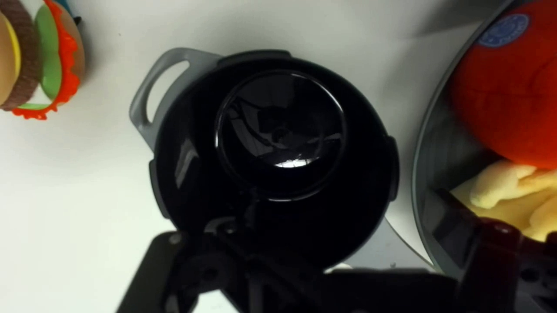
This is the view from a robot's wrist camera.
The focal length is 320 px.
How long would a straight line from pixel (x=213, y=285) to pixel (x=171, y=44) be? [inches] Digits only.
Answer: 6.3
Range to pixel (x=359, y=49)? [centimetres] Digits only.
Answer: 20.2
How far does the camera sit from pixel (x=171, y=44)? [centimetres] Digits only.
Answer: 20.9
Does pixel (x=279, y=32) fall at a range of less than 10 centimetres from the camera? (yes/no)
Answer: no
